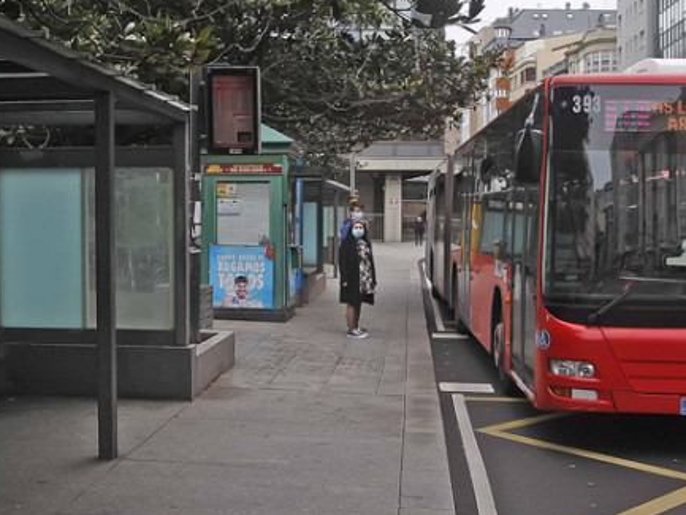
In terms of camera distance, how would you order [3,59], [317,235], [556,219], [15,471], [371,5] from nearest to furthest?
[3,59]
[15,471]
[556,219]
[371,5]
[317,235]

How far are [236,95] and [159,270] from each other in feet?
6.34

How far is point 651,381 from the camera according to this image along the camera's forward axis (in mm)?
6973

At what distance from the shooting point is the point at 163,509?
211 inches

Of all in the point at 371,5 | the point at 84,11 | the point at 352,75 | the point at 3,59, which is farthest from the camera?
the point at 352,75

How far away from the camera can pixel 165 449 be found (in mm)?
6687

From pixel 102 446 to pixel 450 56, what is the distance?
1411 cm

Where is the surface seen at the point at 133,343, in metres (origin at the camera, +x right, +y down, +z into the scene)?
(-1.86, 0.76, 8.42)

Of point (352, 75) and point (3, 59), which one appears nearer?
point (3, 59)

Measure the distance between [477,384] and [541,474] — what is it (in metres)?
3.58

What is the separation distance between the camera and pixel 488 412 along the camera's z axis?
8921mm

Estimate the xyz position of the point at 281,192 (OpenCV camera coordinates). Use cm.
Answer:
(-93, -98, 1429)

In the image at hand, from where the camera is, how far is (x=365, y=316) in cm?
1658

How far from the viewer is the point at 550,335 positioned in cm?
709

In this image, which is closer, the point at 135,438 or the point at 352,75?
the point at 135,438

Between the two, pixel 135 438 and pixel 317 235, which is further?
pixel 317 235

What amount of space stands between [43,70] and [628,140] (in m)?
4.29

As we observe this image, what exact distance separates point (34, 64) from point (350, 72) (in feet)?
40.5

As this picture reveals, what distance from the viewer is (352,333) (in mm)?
13552

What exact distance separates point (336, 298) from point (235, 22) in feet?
23.6

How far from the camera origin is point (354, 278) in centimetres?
1315

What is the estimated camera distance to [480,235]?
11.6m

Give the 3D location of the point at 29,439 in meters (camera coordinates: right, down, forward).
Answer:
(-2.26, 1.31, 6.80)
